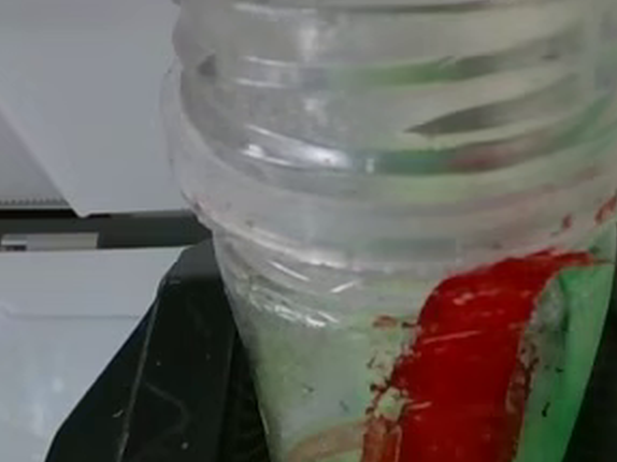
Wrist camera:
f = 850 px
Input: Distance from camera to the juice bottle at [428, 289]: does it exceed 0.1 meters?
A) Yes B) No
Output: B
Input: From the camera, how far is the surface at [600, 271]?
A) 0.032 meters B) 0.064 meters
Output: B
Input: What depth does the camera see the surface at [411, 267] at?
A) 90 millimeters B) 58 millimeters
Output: B
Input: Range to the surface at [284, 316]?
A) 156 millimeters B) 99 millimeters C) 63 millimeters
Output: C
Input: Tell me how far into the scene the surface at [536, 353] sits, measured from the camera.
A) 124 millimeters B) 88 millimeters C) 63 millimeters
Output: C
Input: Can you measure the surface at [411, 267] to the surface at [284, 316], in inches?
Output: 0.4 inches
